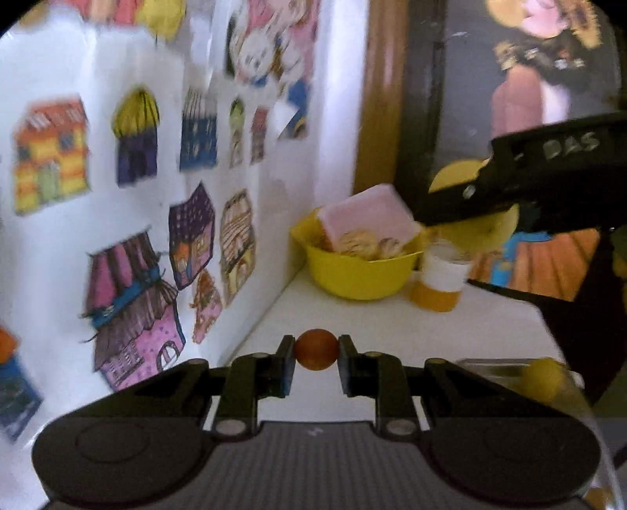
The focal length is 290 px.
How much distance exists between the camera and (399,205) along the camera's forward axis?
454 millimetres

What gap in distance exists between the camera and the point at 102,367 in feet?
0.409

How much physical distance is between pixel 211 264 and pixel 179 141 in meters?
0.095

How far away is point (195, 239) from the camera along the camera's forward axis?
18.5 centimetres

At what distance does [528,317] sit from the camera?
1.406ft

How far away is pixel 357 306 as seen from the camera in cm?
43.3

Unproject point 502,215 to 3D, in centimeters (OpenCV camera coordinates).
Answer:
(11.5, -3.5, 15.0)

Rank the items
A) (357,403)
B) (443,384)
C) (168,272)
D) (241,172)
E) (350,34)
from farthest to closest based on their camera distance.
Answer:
(350,34) → (357,403) → (241,172) → (168,272) → (443,384)

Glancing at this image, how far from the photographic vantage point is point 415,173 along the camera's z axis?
70.4 centimetres

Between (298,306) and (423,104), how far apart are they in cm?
59.8

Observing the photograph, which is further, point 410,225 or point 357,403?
point 410,225

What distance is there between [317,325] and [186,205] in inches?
10.08

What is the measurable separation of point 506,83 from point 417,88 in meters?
0.251

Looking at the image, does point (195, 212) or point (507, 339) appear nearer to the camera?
point (195, 212)

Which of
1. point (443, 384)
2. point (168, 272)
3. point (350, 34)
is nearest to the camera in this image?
point (443, 384)

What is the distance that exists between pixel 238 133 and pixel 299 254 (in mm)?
283

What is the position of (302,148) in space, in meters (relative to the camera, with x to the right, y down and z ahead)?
(-0.019, -0.179, 0.395)

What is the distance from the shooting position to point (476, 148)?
622 mm

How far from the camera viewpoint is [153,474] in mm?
39

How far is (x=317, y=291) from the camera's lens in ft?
1.513

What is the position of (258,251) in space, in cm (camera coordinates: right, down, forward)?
(-6.1, -2.3, 30.7)

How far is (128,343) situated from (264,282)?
0.211 meters

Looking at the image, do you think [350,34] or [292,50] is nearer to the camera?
[292,50]
